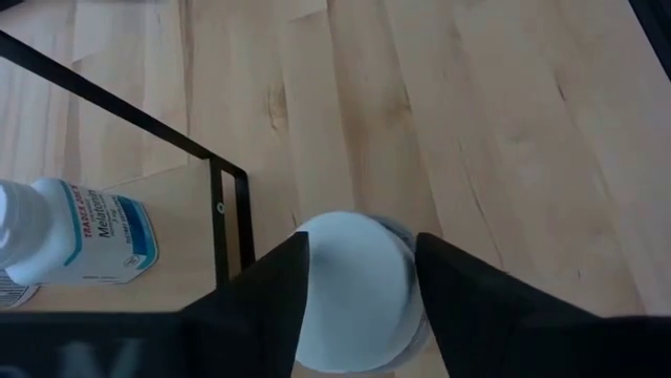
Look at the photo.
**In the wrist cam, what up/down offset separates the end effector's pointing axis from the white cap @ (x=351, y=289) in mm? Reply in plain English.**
Just 8 millimetres down.

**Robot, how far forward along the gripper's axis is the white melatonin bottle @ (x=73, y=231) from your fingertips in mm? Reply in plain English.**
About 49 millimetres.

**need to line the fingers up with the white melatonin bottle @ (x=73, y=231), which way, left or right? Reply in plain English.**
Left, as far as I can tell.

